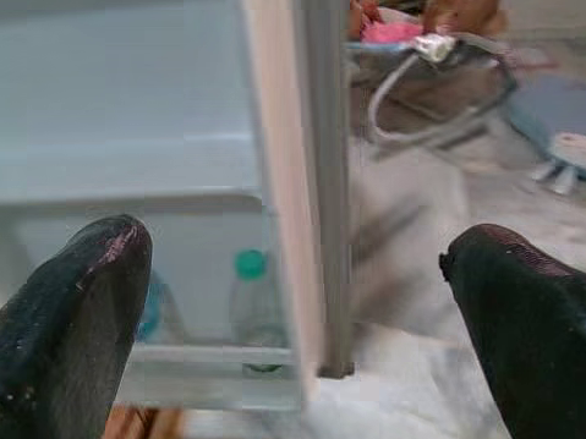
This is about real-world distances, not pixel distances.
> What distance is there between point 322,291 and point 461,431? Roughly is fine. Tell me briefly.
49 centimeters or so.
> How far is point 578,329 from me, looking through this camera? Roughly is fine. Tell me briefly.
Somewhere near 7 centimeters.
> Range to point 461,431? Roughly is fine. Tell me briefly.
About 88 centimeters from the camera.
